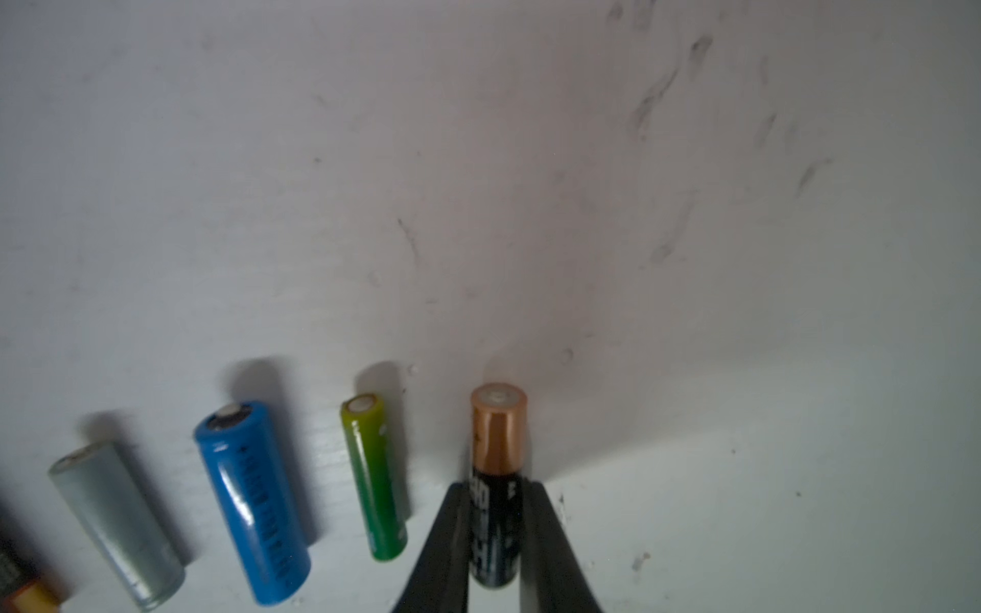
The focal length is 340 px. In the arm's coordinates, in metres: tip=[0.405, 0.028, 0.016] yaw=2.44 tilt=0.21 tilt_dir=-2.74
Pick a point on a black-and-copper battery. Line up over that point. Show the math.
Black-and-copper battery: at (497, 441)
Spot straight below the gripper: (492, 500)
Gap right in the picture ≈ 0.000 m
Gap up in the picture ≈ 0.025 m
Picture right, in the arm's axes = (cos(yaw), sin(yaw)) = (cos(2.44), sin(2.44)) = (-0.764, 0.645)
Picture up, in the arm's axes = (-sin(yaw), cos(yaw)) = (-0.645, -0.764)
Move = gap right × picture right + gap up × picture up = 0.000 × (-0.764, 0.645) + 0.025 × (-0.645, -0.764) = (-0.016, -0.019) m
Goal = tip + move = (0.405, 0.028) + (-0.016, -0.019) = (0.389, 0.009) m
Distance to move = √((-0.016)² + (-0.019)²) = 0.025 m
Lined up to begin with (within 0.02 m)? 0.025 ≥ 0.02, so no
